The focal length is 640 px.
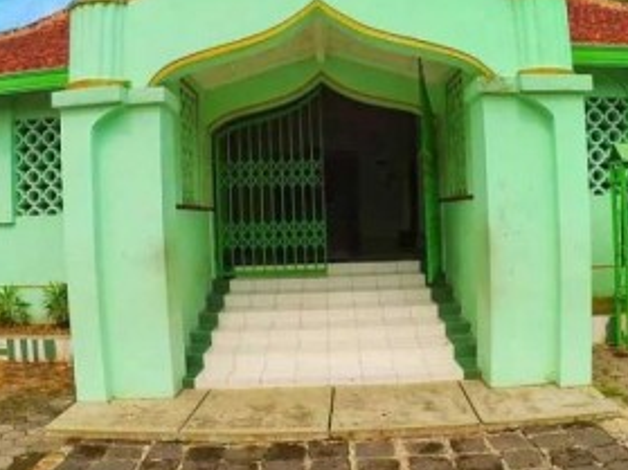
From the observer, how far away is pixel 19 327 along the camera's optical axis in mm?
7109

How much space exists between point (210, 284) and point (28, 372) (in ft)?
6.34

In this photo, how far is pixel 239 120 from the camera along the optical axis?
6836mm

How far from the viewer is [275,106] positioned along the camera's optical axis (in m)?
6.75

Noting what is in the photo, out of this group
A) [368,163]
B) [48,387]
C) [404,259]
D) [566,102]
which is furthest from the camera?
[368,163]

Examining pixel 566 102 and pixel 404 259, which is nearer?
pixel 566 102

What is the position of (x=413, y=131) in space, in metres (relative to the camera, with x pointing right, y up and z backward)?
(1.31, 1.37, -8.38)

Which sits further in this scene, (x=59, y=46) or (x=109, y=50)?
(x=59, y=46)

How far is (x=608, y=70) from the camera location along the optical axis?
7.09m

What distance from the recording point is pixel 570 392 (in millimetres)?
4793

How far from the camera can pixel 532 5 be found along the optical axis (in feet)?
16.0

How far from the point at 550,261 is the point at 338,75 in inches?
117

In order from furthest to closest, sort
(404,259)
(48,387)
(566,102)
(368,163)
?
(368,163), (404,259), (48,387), (566,102)

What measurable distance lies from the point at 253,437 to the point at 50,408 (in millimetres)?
1968

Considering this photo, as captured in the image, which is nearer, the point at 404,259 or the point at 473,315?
the point at 473,315

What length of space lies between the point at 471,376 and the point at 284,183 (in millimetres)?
2851

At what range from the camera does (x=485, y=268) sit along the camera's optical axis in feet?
16.5

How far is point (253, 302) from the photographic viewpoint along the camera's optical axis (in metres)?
6.46

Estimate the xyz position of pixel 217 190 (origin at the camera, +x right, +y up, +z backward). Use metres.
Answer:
(-1.03, 0.49, -6.88)

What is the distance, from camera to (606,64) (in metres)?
6.64

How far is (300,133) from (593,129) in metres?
3.32

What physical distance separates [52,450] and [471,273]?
137 inches

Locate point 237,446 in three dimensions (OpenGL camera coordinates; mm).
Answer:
(-500, -1390, -4249)
